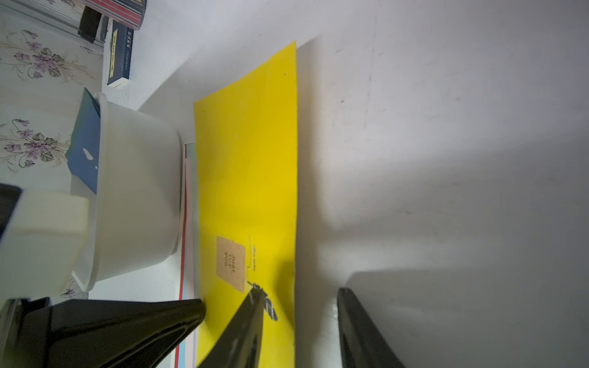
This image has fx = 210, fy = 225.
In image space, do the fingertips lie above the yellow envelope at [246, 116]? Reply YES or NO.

NO.

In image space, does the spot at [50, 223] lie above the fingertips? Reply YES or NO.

YES.

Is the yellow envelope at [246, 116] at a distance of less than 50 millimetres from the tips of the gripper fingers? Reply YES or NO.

NO.

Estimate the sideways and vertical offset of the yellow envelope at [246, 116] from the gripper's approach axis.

Left: 32 millimetres; up: 65 millimetres.

